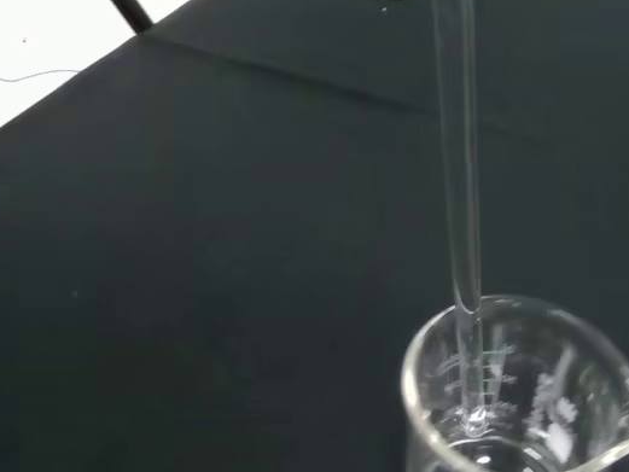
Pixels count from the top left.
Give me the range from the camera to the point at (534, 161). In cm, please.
44.8 centimeters

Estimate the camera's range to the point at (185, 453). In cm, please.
32.3 centimeters

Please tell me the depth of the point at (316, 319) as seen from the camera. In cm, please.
37.0 centimeters

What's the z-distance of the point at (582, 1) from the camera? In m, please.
0.587 meters

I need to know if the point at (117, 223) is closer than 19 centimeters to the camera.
no

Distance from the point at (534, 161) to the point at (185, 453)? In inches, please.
10.5 inches

